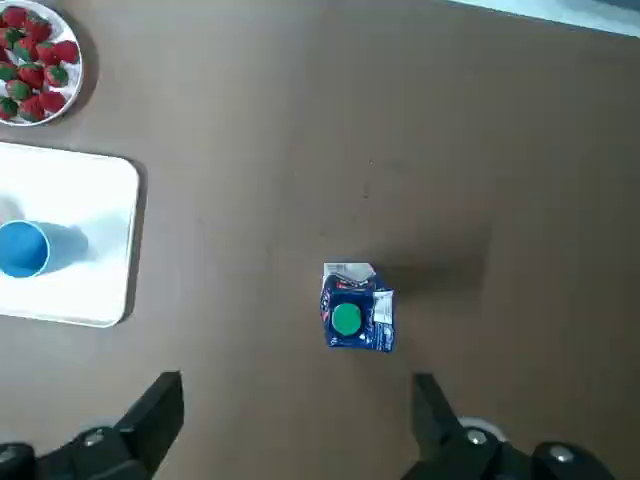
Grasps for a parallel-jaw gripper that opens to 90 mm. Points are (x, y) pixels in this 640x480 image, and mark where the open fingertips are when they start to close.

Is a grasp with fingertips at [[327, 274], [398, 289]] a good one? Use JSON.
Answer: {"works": false, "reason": "slips"}

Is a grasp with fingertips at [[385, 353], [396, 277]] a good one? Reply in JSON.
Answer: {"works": true}

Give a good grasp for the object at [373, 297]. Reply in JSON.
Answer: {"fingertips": [[320, 309], [397, 314]]}

